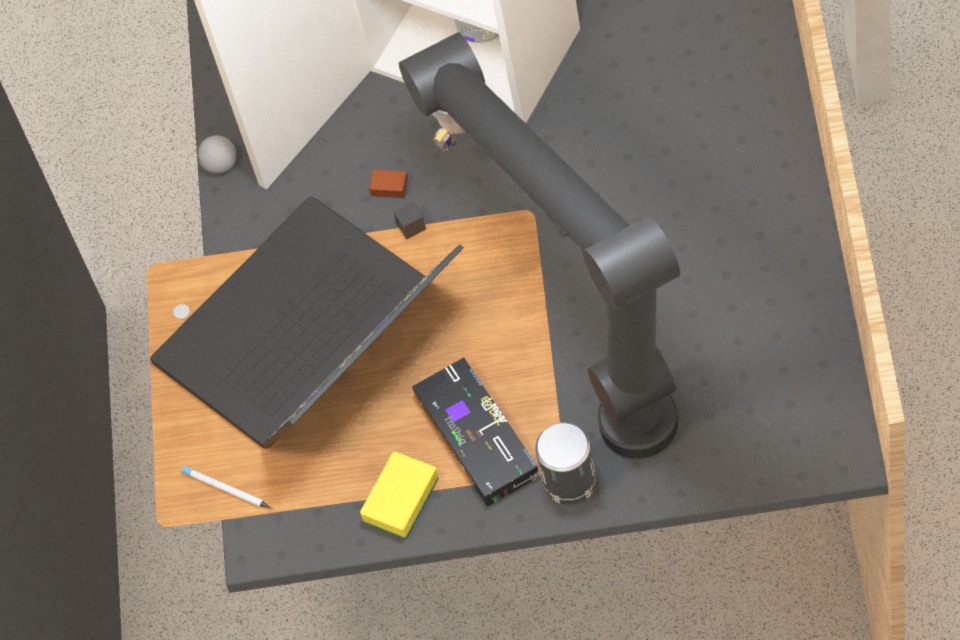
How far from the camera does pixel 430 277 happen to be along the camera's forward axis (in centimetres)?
400.8

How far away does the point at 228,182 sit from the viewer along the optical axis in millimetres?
4366

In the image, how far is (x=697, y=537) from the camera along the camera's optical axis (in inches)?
196.21

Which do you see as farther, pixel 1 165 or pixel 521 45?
pixel 1 165

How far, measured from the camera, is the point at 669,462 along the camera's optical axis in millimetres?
4046

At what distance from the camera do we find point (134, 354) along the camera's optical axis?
5.301 m

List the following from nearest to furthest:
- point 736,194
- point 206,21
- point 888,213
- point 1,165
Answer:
point 206,21
point 736,194
point 1,165
point 888,213

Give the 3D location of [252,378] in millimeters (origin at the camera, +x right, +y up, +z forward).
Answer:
(-322, -83, 4179)

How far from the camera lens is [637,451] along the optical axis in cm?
403.2

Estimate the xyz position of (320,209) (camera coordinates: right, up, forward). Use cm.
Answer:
(-23.3, 16.1, 430.8)

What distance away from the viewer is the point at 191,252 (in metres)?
5.394

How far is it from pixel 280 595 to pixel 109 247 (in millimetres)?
797

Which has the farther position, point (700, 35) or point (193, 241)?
point (193, 241)

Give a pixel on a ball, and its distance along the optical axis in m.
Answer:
[217,154], 4.331 m

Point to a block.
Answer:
(388, 183)

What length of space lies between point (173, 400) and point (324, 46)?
1.833 feet

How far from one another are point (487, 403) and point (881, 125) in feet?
4.989

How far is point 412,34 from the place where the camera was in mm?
4443

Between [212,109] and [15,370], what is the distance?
50.4 centimetres
